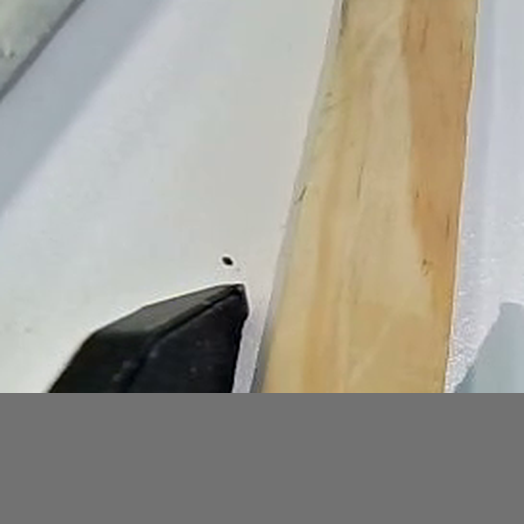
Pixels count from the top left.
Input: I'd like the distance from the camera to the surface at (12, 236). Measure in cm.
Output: 12.2 cm
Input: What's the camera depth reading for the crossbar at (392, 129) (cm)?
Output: 10.8 cm
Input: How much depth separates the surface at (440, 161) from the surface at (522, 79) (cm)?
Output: 3.1 cm
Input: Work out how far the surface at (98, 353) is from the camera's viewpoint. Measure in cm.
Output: 7.4 cm
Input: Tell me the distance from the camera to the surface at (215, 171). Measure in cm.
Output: 12.8 cm
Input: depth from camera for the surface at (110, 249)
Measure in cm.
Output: 12.0 cm
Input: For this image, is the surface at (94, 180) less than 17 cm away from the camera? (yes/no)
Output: yes
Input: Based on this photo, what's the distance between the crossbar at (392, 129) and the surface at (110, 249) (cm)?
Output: 5.9 cm
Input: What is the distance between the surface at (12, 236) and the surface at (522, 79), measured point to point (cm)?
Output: 11.5 cm
